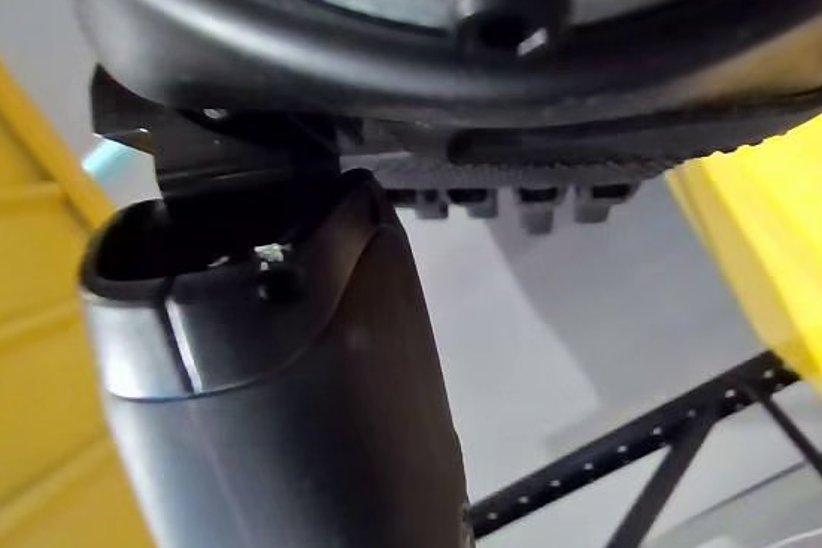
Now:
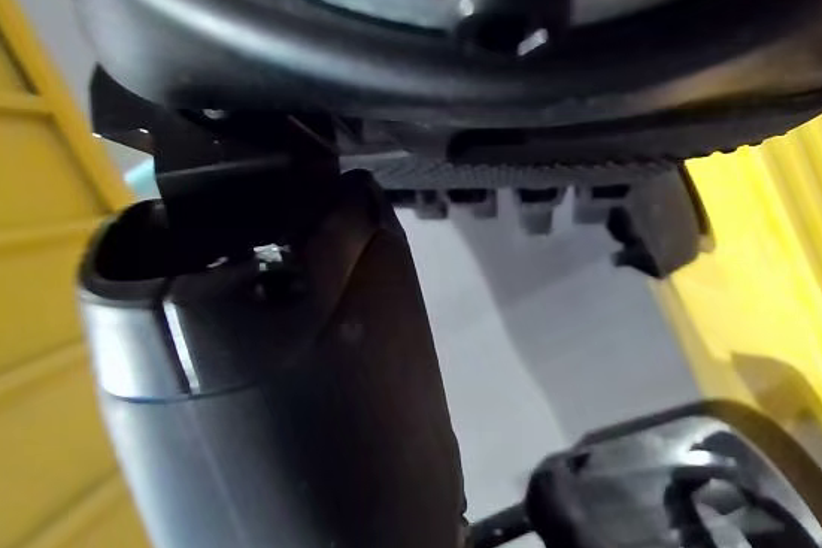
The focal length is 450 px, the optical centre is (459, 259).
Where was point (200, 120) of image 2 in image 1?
on the gripper
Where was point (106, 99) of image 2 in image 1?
on the gripper
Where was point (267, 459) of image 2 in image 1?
on the gripper
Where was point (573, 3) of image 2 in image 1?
on the gripper
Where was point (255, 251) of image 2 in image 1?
on the gripper
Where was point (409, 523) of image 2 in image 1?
on the gripper
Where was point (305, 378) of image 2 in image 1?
on the gripper
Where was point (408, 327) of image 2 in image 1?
on the gripper
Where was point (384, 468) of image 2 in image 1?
on the gripper
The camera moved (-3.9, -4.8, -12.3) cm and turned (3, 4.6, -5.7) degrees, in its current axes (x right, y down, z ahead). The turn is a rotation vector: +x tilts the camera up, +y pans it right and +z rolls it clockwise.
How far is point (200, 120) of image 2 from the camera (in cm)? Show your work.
In image 1: it moves with the camera, so can't triangulate
Estimated depth ≈ 6.2 cm
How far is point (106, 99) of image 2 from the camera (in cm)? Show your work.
In image 1: it moves with the camera, so can't triangulate
Estimated depth ≈ 6.6 cm
